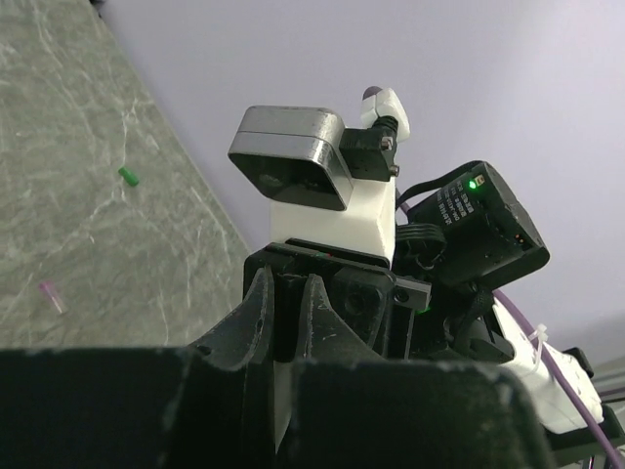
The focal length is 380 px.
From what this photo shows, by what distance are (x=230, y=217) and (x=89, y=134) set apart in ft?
0.936

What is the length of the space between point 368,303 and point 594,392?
354 millimetres

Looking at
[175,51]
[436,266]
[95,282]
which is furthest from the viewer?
[175,51]

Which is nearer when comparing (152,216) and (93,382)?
(93,382)

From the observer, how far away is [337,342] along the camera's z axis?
0.082m

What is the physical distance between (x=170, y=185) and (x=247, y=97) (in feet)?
0.681

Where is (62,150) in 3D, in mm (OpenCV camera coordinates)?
(-328, -114, 500)

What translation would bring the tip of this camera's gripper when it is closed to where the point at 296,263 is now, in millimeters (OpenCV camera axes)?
(0, -7, 12)

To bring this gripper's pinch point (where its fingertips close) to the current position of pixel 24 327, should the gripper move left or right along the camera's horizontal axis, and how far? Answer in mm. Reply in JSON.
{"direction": "left", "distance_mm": 278}

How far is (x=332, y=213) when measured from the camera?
0.161m

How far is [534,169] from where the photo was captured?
0.565 m

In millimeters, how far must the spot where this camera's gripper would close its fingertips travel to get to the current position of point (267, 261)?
18

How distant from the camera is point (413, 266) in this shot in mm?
221

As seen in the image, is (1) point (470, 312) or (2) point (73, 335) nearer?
(1) point (470, 312)

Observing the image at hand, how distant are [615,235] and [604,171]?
0.100m

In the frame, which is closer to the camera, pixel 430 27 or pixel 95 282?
pixel 95 282

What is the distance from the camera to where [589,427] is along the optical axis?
334mm

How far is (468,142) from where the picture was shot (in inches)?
22.82

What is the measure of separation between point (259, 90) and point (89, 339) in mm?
471

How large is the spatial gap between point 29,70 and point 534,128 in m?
0.712

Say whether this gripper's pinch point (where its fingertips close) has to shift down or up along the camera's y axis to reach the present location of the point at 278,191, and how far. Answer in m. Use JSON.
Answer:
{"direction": "up", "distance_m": 0.037}

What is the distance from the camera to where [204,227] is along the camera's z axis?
64.6cm

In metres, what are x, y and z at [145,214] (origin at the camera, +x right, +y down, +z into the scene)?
(-0.244, -0.033, 0.558)

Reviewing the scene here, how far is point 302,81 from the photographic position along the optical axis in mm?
635

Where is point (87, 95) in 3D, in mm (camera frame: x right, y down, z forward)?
(-341, -216, 577)

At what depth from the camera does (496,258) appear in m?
0.200

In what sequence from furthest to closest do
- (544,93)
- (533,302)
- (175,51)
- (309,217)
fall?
(175,51) > (533,302) > (544,93) > (309,217)
